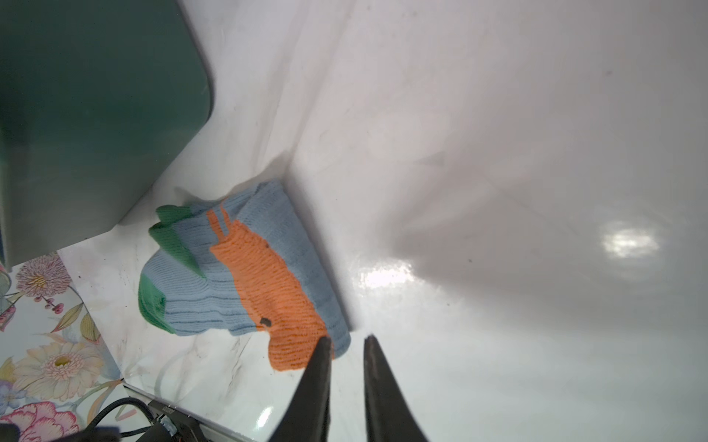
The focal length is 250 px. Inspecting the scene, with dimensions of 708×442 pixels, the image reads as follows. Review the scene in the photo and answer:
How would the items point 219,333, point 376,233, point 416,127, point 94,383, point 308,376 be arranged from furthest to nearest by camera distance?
point 94,383
point 219,333
point 376,233
point 416,127
point 308,376

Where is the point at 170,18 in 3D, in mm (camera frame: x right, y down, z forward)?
(-88, -90, 124)

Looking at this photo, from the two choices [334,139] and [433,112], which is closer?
[433,112]

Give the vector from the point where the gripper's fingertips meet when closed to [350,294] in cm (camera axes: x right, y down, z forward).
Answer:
(0.4, -0.7, 4.2)

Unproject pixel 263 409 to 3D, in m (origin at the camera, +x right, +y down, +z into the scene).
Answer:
(-0.077, 0.178, 0.235)

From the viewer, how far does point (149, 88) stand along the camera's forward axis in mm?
114

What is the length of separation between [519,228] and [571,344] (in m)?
0.04

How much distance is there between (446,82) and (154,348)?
1.587 ft

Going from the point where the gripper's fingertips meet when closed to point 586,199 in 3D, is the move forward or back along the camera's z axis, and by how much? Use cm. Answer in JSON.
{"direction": "back", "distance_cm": 1.9}

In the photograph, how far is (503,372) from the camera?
0.10m

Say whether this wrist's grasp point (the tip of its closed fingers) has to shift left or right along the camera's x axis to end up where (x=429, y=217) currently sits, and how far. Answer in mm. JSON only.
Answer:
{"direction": "right", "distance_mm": 35}

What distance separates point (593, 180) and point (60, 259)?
88.0 cm

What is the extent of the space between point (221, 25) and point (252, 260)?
0.11m

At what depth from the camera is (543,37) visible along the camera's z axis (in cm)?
6.9

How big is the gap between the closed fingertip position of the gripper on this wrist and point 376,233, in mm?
48

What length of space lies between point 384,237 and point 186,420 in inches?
18.08

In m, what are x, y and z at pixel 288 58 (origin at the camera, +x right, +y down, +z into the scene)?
(-0.026, -0.064, 0.111)

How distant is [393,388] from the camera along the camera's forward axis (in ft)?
0.22

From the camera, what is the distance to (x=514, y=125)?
0.257 ft

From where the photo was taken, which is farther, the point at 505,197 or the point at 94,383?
the point at 94,383

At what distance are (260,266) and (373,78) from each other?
0.299ft

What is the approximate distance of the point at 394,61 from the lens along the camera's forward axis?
0.09 metres

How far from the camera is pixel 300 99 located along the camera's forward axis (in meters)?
0.11

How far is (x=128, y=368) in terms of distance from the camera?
50.9cm

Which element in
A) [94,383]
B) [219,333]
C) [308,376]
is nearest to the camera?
[308,376]

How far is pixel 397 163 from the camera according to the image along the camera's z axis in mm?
100

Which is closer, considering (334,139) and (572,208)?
(572,208)
